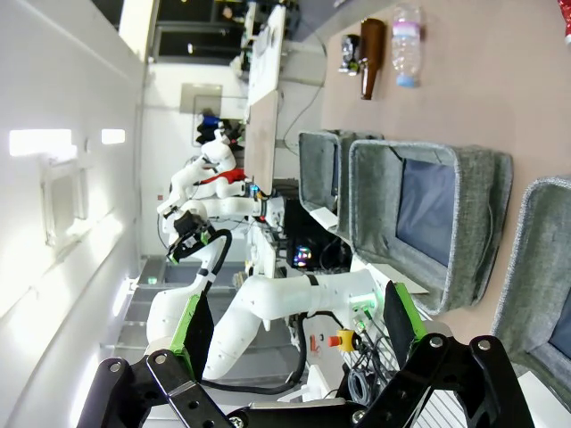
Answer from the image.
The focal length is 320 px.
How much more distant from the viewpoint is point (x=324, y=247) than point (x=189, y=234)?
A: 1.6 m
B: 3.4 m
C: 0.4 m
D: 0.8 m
A

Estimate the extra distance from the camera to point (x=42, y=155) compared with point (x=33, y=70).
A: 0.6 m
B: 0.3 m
B

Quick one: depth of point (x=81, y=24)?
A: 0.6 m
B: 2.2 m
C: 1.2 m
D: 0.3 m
B

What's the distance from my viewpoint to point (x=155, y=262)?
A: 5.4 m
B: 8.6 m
A

